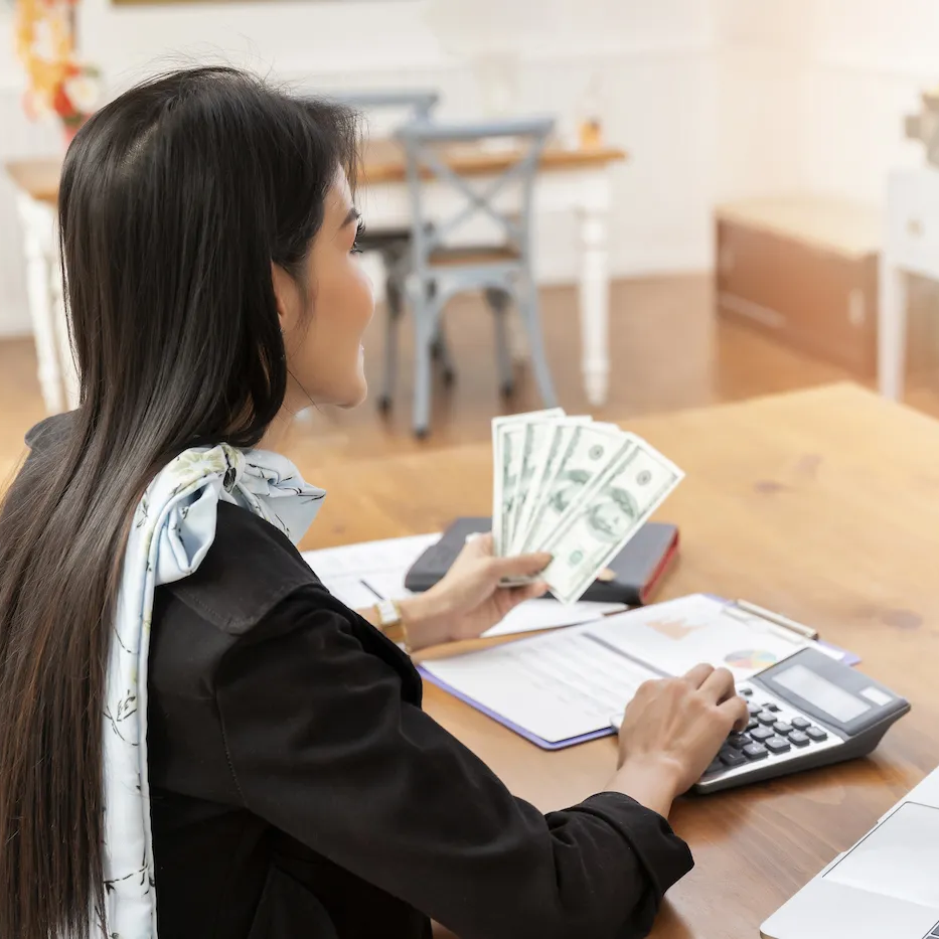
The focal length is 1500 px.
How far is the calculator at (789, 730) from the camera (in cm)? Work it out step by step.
Edge pixels: (715, 757), (909, 710)
Actual span across the view ~ 15.2 cm
Span in the image = sqrt((909 - 715)**2 + (757 - 710)**2) = 200 px
Depth = focal length * actual span / span in the image = 1500 * 15.2 / 200 = 114.0 cm
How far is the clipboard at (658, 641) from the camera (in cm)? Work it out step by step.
Edge pixels: (421, 671), (853, 658)
Actual span across the view ~ 37.7 cm
Span in the image = sqrt((853 - 421)**2 + (671 - 658)**2) = 432 px
Depth = focal length * actual span / span in the image = 1500 * 37.7 / 432 = 130.9 cm
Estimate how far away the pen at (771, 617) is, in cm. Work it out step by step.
Edge pixels: (734, 600), (819, 637)
Actual span across the view ~ 8.4 cm
Span in the image = sqrt((819 - 734)**2 + (637 - 600)**2) = 93 px
Depth = focal length * actual span / span in the image = 1500 * 8.4 / 93 = 135.5 cm
